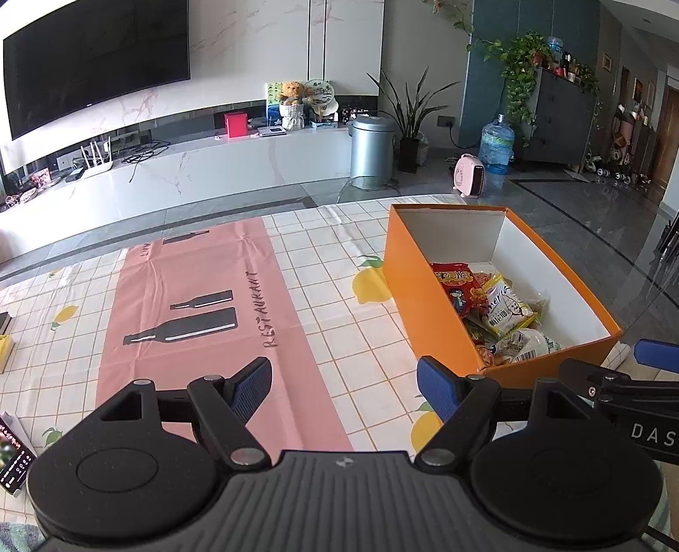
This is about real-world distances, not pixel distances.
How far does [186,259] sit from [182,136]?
5.095ft

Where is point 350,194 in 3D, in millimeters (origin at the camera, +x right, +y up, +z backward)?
(62, 456, -1775)

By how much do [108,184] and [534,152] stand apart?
317.6 cm

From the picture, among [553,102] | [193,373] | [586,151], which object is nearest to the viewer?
[193,373]

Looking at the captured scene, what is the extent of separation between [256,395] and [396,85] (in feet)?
7.623

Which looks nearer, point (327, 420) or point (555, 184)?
point (327, 420)

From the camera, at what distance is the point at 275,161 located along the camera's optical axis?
1.745 metres

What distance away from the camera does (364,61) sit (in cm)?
177.2

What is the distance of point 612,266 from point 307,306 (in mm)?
1805

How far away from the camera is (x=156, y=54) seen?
1.213 meters

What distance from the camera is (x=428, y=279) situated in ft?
1.119

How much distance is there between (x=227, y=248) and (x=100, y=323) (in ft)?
0.872

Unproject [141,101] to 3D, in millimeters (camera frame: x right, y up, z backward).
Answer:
(-1139, 1010, -1408)

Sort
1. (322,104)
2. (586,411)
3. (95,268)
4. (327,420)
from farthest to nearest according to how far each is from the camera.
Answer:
1. (322,104)
2. (95,268)
3. (327,420)
4. (586,411)

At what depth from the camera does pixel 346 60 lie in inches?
68.29

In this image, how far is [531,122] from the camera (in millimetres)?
2147

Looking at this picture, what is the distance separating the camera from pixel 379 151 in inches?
67.31

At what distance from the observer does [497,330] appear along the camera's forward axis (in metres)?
0.375

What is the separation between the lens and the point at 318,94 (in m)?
1.765

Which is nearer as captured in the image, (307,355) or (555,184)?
(307,355)

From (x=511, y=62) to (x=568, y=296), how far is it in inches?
102.31

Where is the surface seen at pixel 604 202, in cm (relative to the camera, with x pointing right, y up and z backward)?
(240.1, 69.4, -216.4)

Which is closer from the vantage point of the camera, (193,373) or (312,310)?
(193,373)
